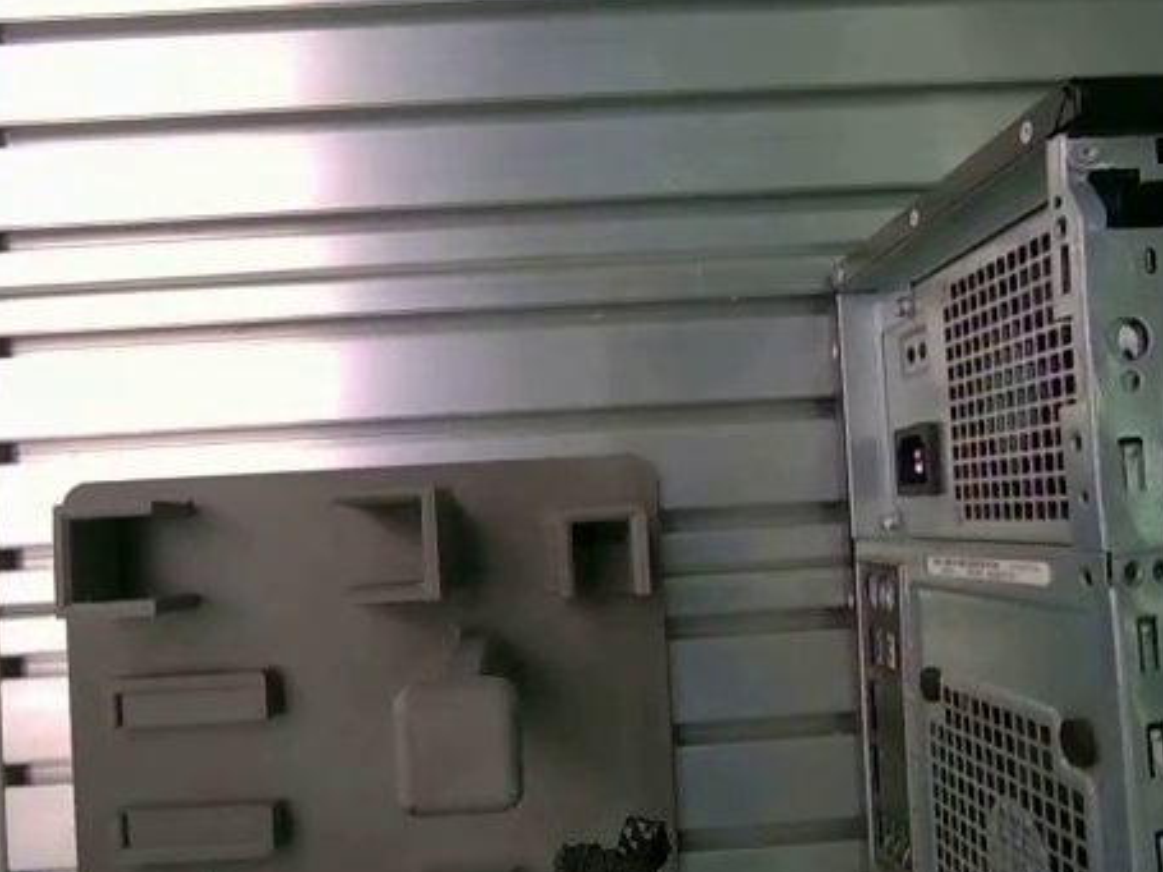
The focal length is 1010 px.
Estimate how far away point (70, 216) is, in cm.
37.9
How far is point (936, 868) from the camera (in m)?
0.309
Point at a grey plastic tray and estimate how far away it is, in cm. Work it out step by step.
Pixel: (366, 632)
Opposite edges: (74, 772), (671, 737)
Apparent span = sqrt((671 - 74)^2 + (772 - 737)^2) = 598 px
Actual span: about 21.8 cm
Depth = focal length * actual span / apparent span = 1010 * 21.8 / 598 = 36.8 cm
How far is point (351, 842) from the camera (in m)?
0.366
